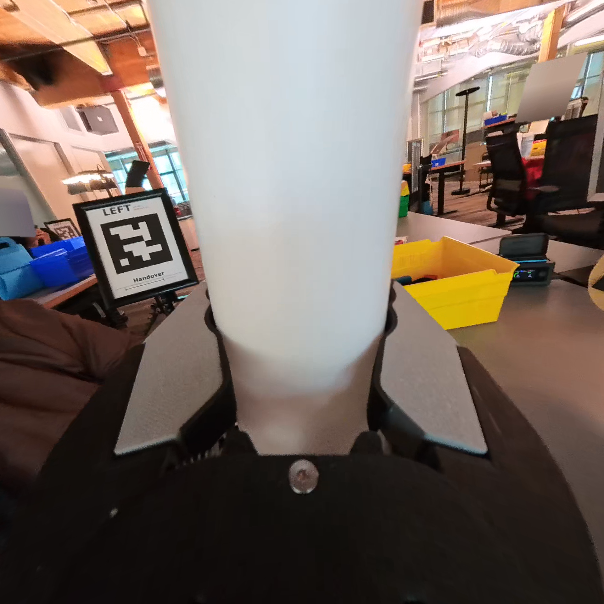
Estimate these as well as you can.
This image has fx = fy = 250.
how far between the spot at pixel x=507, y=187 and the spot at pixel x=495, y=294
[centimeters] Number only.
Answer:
262.2
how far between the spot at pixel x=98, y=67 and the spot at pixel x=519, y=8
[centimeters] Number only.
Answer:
619.9
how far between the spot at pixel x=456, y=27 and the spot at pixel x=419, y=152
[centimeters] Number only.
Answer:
408.7
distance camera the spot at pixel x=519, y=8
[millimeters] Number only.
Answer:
3732
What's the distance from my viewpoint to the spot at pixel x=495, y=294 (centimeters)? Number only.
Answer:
39.2
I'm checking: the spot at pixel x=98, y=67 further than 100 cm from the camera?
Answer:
Yes
